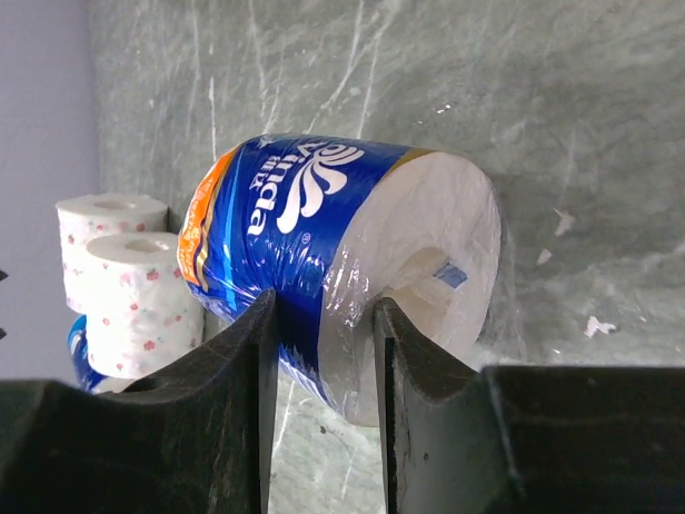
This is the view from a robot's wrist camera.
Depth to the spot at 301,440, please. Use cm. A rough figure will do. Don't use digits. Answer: Thirty-three centimetres.
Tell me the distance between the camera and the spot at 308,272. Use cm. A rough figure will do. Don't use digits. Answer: Fourteen centimetres.
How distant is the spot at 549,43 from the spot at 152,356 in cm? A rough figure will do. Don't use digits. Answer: Forty centimetres.
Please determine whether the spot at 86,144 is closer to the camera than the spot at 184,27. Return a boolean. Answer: False
